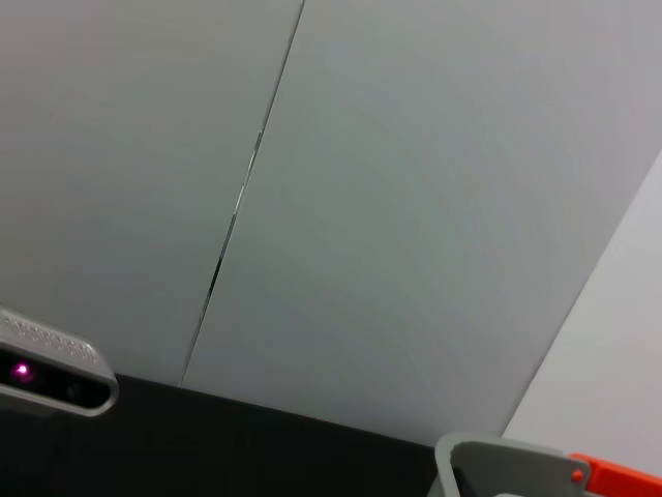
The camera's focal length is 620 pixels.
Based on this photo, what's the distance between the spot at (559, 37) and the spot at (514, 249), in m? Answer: About 0.230 meters.
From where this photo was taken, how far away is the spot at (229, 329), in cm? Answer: About 68.8 centimeters.
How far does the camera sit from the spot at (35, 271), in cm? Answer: About 61.4 centimeters.
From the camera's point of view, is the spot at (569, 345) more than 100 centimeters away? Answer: No.
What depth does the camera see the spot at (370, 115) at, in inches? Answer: About 24.3 inches.
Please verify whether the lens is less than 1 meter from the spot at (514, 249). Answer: Yes.
